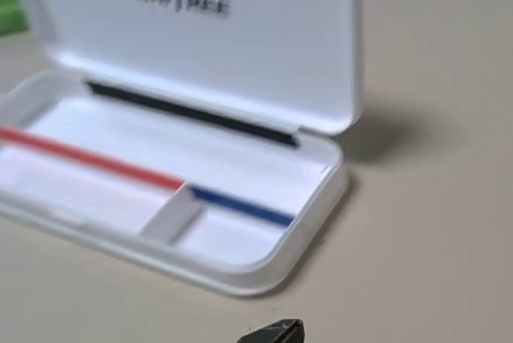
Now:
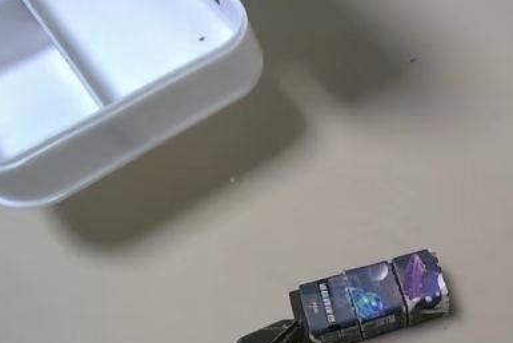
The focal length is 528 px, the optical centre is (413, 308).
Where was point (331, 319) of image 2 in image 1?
out of view
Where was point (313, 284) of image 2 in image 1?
out of view
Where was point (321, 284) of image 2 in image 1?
out of view
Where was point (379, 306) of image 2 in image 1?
out of view
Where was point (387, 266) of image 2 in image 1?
out of view
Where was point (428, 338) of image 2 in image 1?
out of view
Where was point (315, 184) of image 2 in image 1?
out of view
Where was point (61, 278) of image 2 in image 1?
out of view
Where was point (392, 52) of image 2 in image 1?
[304, 241]
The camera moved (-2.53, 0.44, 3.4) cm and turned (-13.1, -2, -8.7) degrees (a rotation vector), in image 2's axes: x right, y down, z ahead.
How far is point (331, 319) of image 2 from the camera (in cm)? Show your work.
Same point in image 1: out of view, so can't triangulate
Depth ≈ 14.2 cm
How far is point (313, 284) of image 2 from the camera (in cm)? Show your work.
Same point in image 1: out of view, so can't triangulate
Depth ≈ 14.5 cm
